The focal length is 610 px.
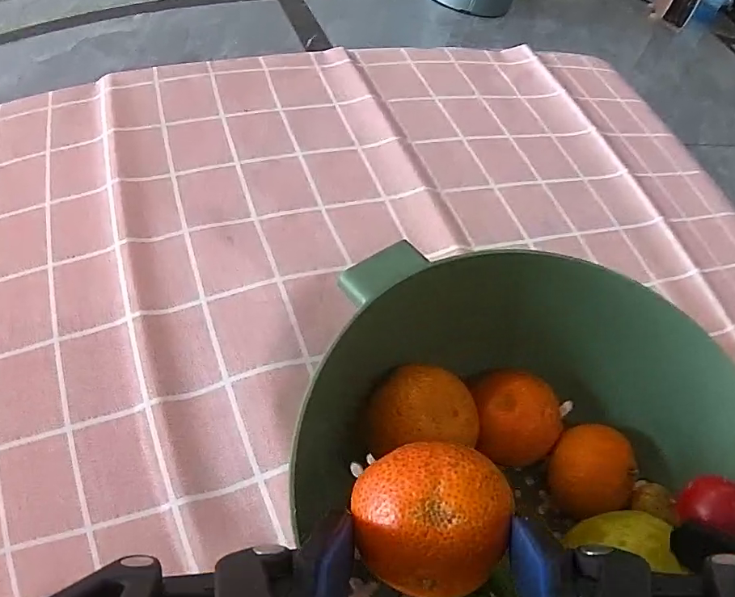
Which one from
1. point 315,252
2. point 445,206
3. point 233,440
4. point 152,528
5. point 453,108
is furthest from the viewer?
point 453,108

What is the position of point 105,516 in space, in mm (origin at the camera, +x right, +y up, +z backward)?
(-110, -85, -219)

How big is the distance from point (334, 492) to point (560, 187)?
0.279 m

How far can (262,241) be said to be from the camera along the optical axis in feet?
1.030

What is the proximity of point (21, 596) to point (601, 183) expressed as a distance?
1.392ft

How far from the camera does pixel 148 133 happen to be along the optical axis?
35.0 cm

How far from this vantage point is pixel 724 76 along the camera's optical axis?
1608 millimetres

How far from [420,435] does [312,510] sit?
2.27 inches

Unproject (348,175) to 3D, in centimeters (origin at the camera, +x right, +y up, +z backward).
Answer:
(-1.2, 7.4, -35.7)

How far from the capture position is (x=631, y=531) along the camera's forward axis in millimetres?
193

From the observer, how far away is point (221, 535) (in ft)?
0.734

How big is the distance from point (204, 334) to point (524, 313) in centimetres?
14.6

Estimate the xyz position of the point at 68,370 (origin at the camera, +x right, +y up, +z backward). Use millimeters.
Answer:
(-140, -29, -254)

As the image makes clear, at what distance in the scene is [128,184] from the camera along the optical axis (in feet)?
1.057

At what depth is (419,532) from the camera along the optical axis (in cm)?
13.1

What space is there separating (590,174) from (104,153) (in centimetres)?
32.6

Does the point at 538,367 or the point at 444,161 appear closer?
the point at 538,367

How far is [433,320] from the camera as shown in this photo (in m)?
0.231

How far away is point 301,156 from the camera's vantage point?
36.0 cm

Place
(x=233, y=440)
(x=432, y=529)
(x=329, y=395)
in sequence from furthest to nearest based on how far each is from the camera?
(x=233, y=440)
(x=329, y=395)
(x=432, y=529)

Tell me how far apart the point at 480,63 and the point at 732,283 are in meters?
0.265

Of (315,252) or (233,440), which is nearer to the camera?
(233,440)

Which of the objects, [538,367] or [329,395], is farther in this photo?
[538,367]
